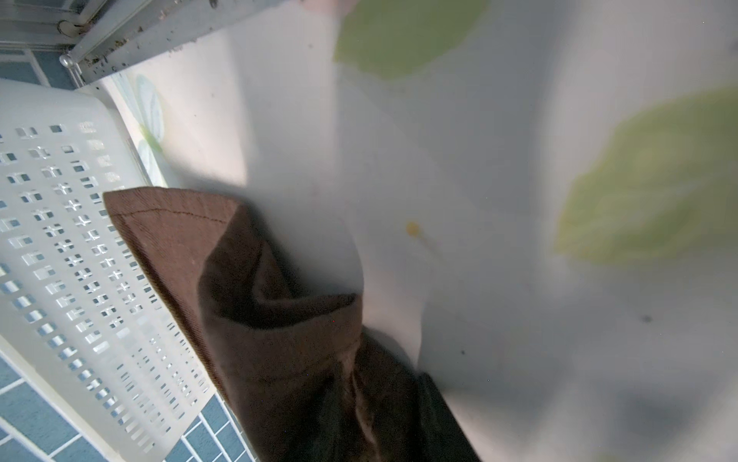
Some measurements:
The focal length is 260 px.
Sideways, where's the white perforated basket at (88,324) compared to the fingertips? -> It's 0.203m left.
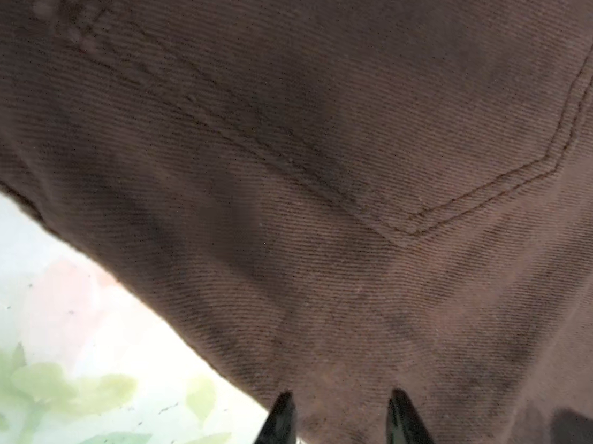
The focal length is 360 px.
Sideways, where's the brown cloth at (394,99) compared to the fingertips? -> It's 0.016m right.
